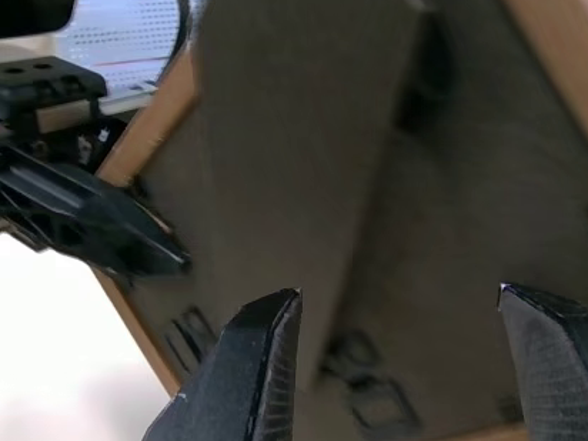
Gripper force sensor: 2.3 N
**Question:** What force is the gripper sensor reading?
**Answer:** The gripper force sensor reads 2.3 N.

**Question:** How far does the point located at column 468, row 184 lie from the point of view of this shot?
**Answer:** Roughly 10 centimetres

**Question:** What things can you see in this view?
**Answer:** There is a brown panel with wooden edging and small dark metal fittings, a pair of gripper fingers, a black mechanical device, and a white board with rows of small holes.

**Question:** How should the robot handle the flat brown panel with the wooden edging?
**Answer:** Grip it gently by its wooden edge and avoid pressing on the flat surface.

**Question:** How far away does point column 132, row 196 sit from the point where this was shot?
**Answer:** Roughly 16 centimetres

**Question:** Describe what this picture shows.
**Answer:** A close, slightly blurry view from a gripper shows its two dark fingers over a brown panel with wooden edging, with a black mechanical device and a white perforated board at the left.

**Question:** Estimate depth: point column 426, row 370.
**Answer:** Roughly 12 centimetres

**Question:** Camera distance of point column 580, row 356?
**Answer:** Roughly 7 centimetres

